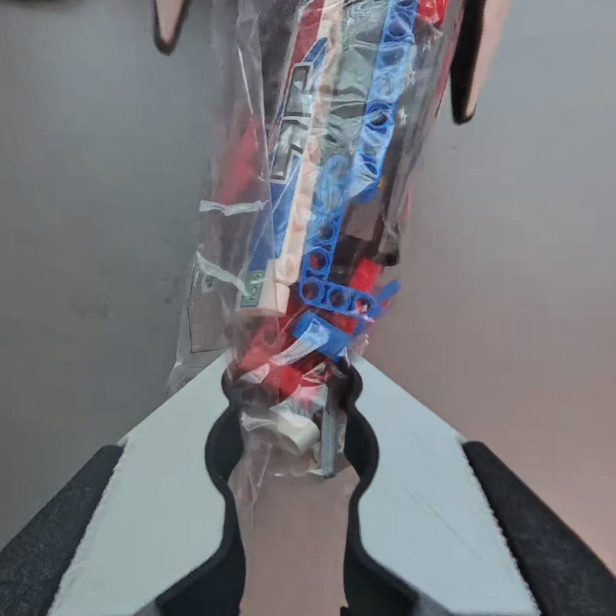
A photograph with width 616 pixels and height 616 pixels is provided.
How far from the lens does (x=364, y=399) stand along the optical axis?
0.353 feet

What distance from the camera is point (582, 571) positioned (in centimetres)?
6.3

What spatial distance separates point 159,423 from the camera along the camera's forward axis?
0.314 feet

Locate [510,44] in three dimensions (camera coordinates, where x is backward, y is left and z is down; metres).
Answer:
(-0.264, -0.103, -0.127)

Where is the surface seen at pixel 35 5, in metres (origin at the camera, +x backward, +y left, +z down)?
(-0.267, 0.142, -0.149)

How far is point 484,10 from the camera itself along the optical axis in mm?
163

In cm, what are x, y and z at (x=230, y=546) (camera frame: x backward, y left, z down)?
(-6.6, 1.3, 3.9)

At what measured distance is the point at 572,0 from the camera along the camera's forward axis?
27.1 cm

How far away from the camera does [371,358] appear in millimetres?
217

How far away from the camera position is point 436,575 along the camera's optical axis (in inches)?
2.41

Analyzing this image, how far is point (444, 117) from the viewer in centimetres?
25.2

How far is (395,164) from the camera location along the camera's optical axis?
12.9 cm
